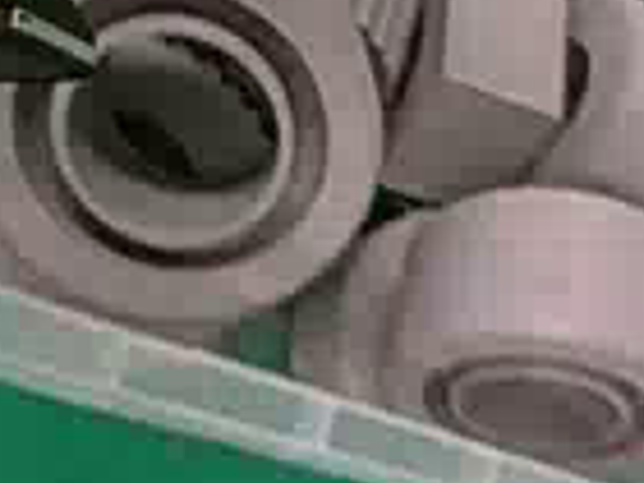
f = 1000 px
Given pixel (177, 20) and pixel (117, 439), the farther one from the lens is pixel (117, 439).
distance from pixel (250, 62) to pixel (177, 20) is roughly 18 millimeters
The Euclidean distance from pixel (117, 439) to pixel (80, 246) measures 117 millimeters.
